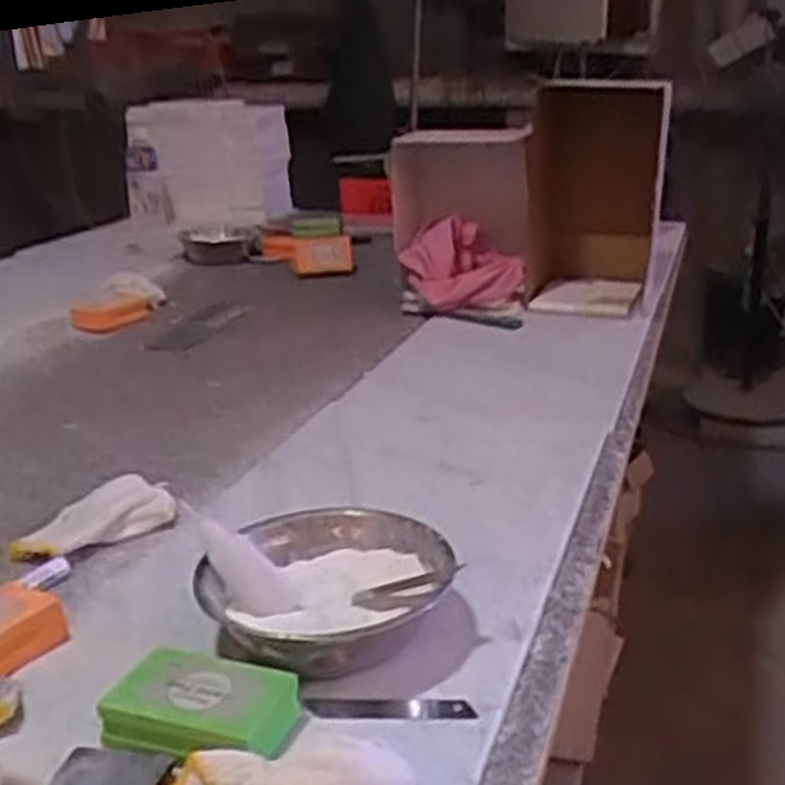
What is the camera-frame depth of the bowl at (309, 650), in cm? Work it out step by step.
Edge pixels: (206, 614), (449, 542)
Real span across the line of sight: about 16.9 cm
Span in pixels = sqrt((449 - 206)^2 + (614 - 542)^2) = 253 px
Focal length: about 980 px
Depth = focal length * real span / span in pixels = 980 * 16.9 / 253 = 65.5 cm
